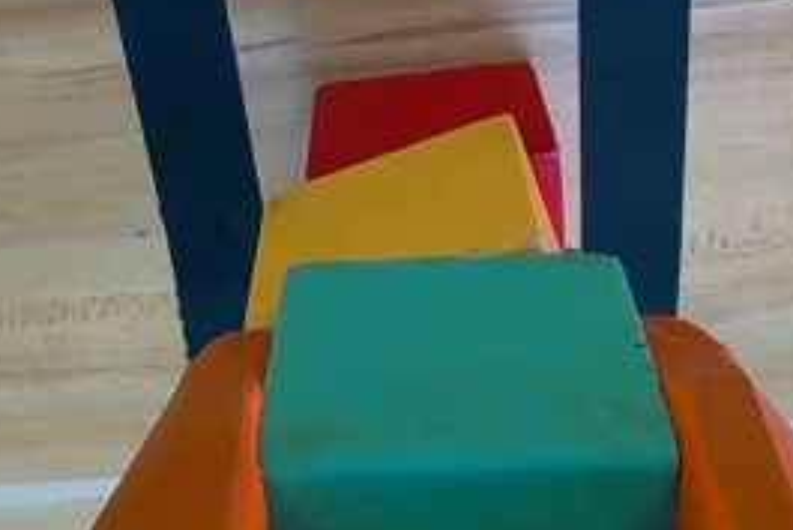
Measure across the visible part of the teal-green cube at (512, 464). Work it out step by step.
Real size ~ 3.8 cm
Opposite edges: (265, 474), (677, 458)
Size in pixels = sqrt((677 - 265)**2 + (474 - 458)**2) = 412 px
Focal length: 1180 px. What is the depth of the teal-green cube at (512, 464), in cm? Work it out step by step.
Depth = focal length * real size / size in pixels = 1180 * 3.8 / 412 = 10.9 cm
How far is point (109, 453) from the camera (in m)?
0.261
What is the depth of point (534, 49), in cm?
21.3
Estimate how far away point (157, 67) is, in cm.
21.5
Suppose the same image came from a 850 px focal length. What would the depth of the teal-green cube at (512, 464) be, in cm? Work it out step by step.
Depth = focal length * real size / size in pixels = 850 * 3.8 / 412 = 7.8 cm
